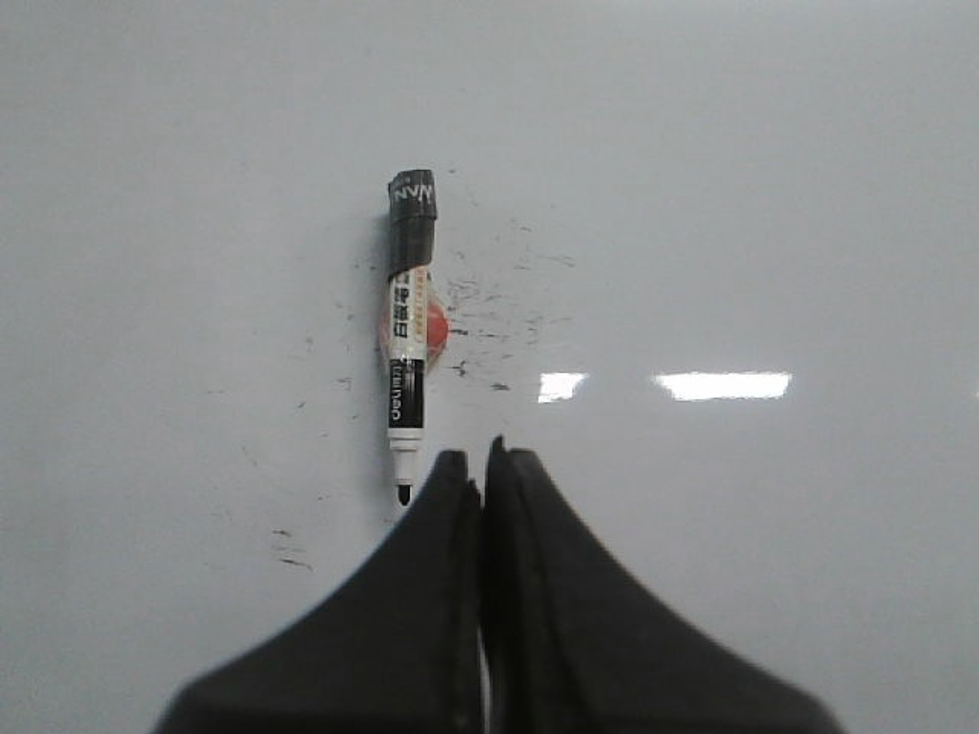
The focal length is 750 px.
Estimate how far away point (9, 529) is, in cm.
32.5
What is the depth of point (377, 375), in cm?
33.4
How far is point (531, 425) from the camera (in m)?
0.332
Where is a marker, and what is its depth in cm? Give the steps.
Pixel: (406, 347)
Opposite edges: (413, 172), (413, 483)
Span in the image = 483 - 172 = 311 px
Actual span ~ 13.1 cm
Depth = focal length * actual span / span in the image = 750 * 13.1 / 311 = 31.6 cm
